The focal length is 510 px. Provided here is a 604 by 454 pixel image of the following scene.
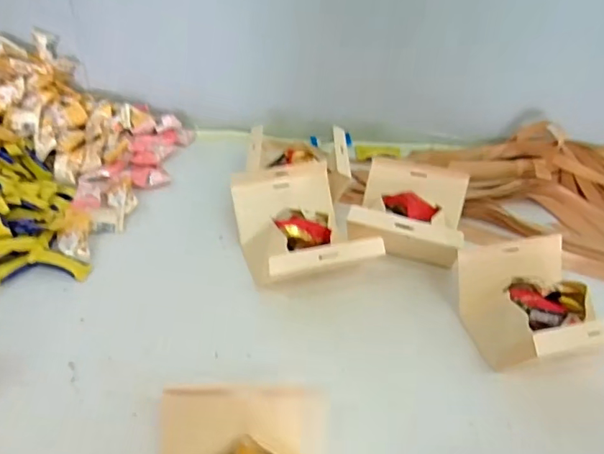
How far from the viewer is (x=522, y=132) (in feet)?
2.526

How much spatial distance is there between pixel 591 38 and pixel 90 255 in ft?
3.268

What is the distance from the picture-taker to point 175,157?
764 mm

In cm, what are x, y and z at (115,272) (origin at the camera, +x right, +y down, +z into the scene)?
(-20.9, 5.1, 57.0)

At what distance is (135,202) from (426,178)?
0.379 metres

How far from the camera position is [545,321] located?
1.572 feet

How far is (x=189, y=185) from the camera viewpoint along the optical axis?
718 mm

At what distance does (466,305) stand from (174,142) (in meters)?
0.497

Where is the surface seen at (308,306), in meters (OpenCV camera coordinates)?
(0.008, 0.089, 0.568)

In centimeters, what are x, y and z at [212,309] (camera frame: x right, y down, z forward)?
(-9.7, 8.9, 55.3)

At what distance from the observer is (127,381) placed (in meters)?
0.464

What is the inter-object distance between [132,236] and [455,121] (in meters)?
0.797

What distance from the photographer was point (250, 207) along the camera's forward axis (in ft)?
2.039

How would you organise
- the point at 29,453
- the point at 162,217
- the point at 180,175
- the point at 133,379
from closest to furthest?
the point at 29,453 < the point at 133,379 < the point at 162,217 < the point at 180,175

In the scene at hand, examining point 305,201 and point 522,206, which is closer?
point 305,201

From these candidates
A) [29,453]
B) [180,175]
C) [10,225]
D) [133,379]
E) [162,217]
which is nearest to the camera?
[29,453]

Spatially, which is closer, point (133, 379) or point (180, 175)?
point (133, 379)

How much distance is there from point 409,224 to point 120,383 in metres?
0.331

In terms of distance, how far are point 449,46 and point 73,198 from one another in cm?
81.5

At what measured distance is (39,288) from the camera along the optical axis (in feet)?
1.791

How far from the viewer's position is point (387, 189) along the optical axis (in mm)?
674

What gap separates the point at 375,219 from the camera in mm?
555

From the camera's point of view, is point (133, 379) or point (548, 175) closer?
point (133, 379)
